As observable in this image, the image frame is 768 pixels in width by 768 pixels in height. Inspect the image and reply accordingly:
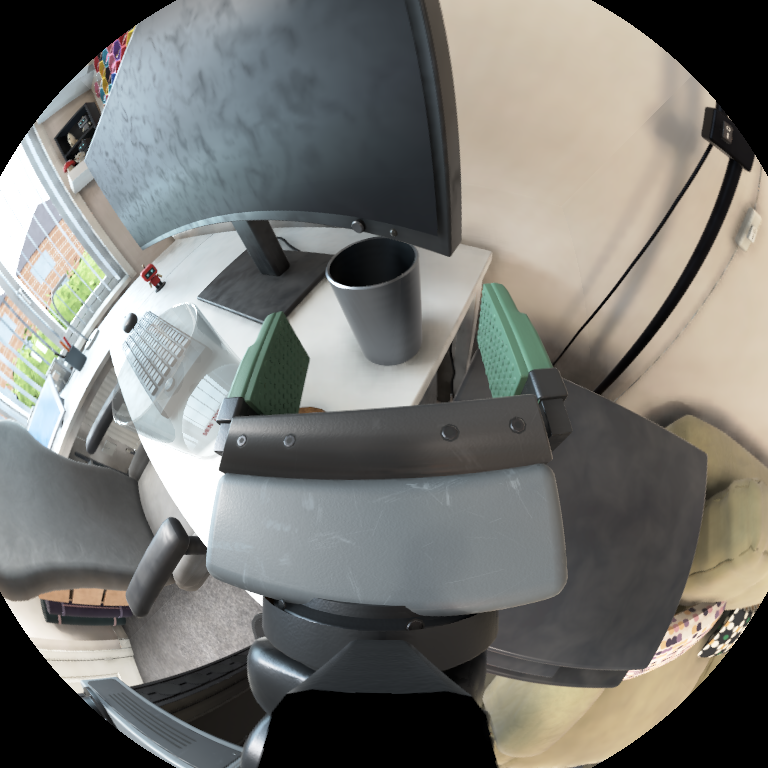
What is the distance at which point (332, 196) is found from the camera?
148mm

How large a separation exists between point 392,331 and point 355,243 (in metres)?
0.093

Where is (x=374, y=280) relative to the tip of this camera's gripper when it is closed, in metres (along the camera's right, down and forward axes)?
(-0.010, -0.080, 0.136)

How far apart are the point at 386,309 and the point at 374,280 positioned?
0.078 meters

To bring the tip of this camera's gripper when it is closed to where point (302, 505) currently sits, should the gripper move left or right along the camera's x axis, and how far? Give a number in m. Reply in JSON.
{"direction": "left", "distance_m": 0.020}

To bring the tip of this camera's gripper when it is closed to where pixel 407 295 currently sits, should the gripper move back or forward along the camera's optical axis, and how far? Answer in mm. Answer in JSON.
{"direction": "forward", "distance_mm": 76}

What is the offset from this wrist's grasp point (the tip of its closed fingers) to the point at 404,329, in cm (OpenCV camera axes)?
(1.8, -1.9, 10.7)

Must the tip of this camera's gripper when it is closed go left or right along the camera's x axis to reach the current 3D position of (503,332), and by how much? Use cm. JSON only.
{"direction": "right", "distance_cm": 4.3}

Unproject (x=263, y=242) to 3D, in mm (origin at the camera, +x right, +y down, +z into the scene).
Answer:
(-186, -218, 336)

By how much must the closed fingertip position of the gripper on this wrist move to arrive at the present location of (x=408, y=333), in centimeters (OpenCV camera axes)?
(2.3, -1.7, 11.5)

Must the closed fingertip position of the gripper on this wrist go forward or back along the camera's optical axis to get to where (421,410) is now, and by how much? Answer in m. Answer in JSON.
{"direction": "back", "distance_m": 0.060}

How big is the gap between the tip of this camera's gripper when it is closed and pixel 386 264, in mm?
149

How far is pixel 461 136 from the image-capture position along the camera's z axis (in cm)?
23.2

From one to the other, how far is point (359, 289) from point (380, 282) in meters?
0.091

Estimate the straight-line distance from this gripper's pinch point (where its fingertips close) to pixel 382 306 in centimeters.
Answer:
8.0

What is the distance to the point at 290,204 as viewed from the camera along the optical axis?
18.2 cm

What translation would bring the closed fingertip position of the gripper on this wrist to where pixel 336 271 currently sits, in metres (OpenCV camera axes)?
(-0.044, -0.073, 0.096)

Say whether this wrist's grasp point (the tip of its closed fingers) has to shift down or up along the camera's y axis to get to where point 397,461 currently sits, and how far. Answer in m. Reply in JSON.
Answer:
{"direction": "down", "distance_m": 0.049}

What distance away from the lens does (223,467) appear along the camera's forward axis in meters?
0.068

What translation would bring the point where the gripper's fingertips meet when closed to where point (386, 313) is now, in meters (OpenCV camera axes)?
(0.002, -0.027, 0.081)
